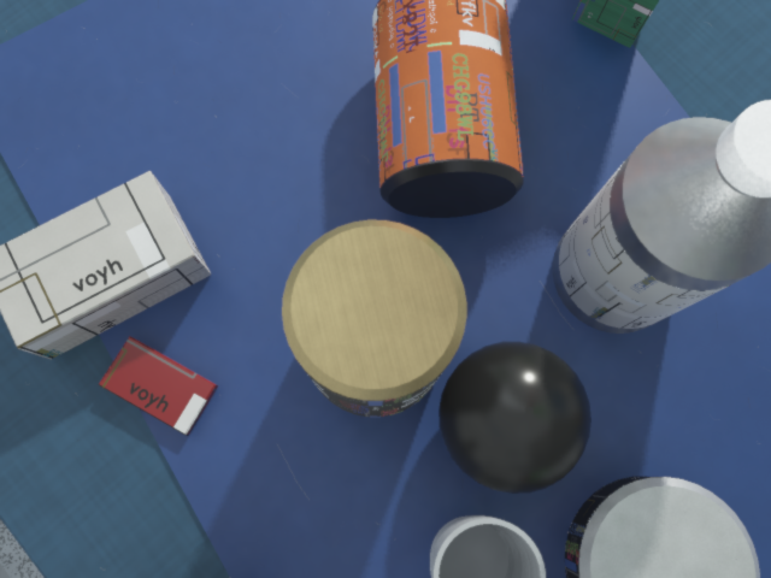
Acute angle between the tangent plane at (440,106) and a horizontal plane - 11 deg
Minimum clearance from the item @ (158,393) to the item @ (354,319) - 1.9 inches
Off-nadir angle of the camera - 14 deg
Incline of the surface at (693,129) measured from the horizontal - 57 deg
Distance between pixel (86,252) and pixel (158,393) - 3.2 inches
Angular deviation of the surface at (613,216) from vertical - 0 deg
